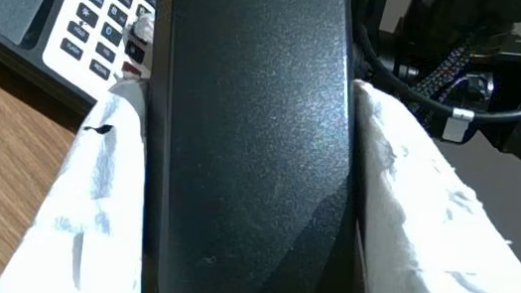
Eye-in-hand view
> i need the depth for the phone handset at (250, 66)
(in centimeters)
Its depth is about 10.1 cm.
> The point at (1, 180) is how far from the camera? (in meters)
0.336 m or so.
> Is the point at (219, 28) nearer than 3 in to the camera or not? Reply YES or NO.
NO
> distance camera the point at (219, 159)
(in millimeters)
Estimated at 96 mm.
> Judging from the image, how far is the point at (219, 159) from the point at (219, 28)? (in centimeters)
About 2.1 cm, straight-line.
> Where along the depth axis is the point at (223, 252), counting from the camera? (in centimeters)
The camera is 9.3 cm from the point at (223, 252).
